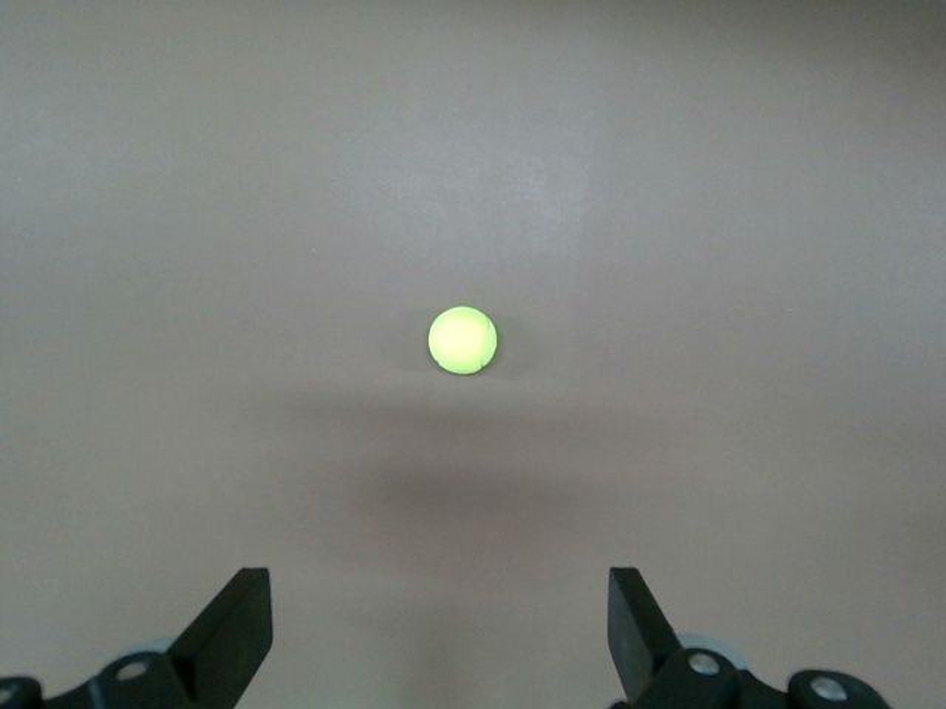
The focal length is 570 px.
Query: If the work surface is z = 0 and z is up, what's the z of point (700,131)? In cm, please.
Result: 0
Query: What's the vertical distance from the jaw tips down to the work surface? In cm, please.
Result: 43
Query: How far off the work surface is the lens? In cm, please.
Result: 59
